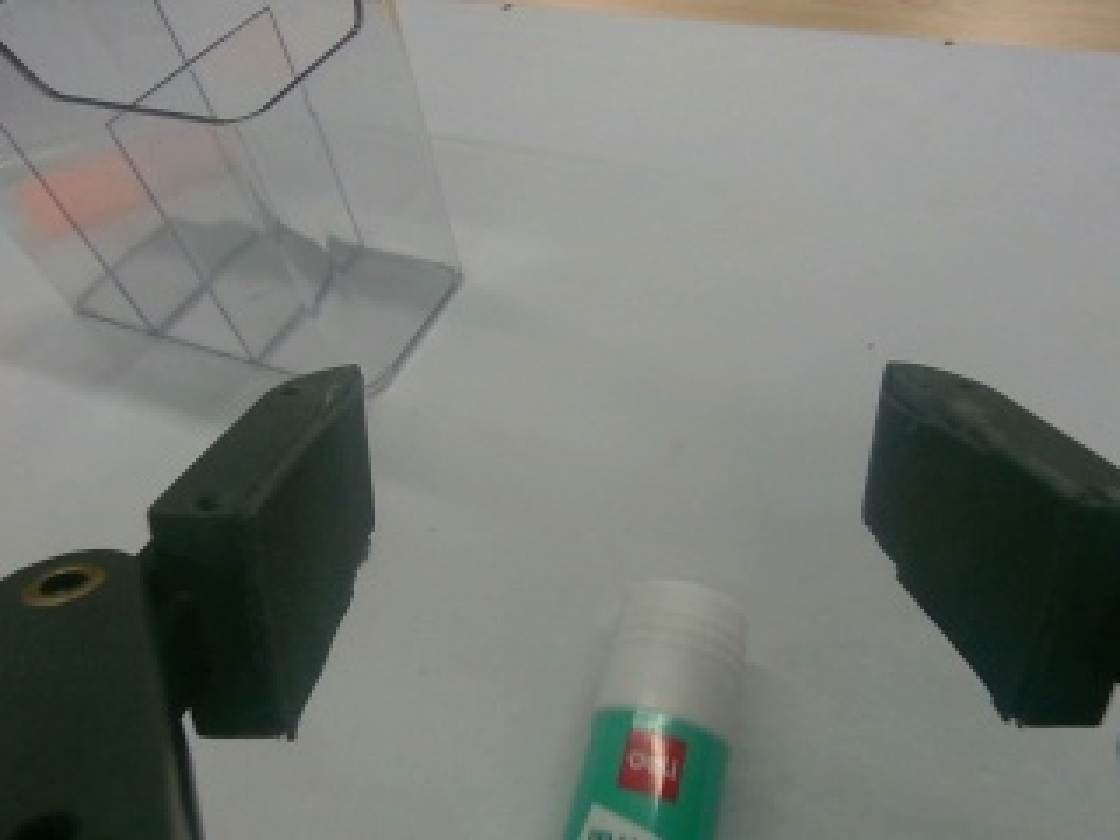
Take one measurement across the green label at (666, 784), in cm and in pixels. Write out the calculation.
Physical span ≈ 2.3 cm
Opposite edges: (581, 770), (719, 793)
Span in the image = √((719 − 581)² + (793 − 770)²) = 140 px
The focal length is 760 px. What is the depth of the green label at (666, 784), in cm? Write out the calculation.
Distance from the camera = focal length × physical span / span in the image = 760 × 2.3 / 140 = 12.5 cm
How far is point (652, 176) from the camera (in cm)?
27.1
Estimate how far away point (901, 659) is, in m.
0.16
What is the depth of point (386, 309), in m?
0.21
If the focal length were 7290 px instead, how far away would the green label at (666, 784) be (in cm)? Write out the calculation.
Distance from the camera = focal length × physical span / span in the image = 7290 × 2.3 / 140 = 119.8 cm
